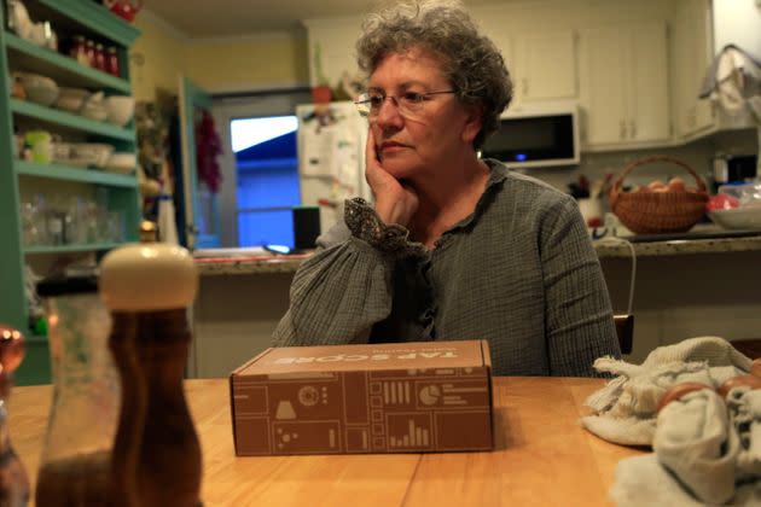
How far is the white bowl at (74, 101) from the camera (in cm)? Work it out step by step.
Edges: (57, 96), (85, 102)
Actual span ≈ 12.3 cm
Span in the image = √((85 - 57)² + (102 - 96)²) = 29 px
Focal length ≈ 710 px
Depth = focal length × actual span / span in the image = 710 × 12.3 / 29 = 301.1 cm
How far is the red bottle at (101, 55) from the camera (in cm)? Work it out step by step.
Edges: (100, 43), (101, 70)
Actual span ≈ 12.9 cm
Span in the image = √((101 - 100)² + (70 - 43)²) = 27 px
Depth = focal length × actual span / span in the image = 710 × 12.9 / 27 = 339.2 cm
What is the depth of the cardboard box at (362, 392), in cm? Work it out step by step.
Edges: (230, 405), (492, 395)
Actual span ≈ 24.7 cm
Span in the image = √((492 - 230)² + (405 - 395)²) = 262 px
Depth = focal length × actual span / span in the image = 710 × 24.7 / 262 = 66.9 cm
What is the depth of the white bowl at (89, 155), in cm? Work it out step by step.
Edges: (70, 149), (114, 151)
Actual span ≈ 20.1 cm
Span in the image = √((114 - 70)² + (151 - 149)²) = 44 px
Depth = focal length × actual span / span in the image = 710 × 20.1 / 44 = 324.3 cm
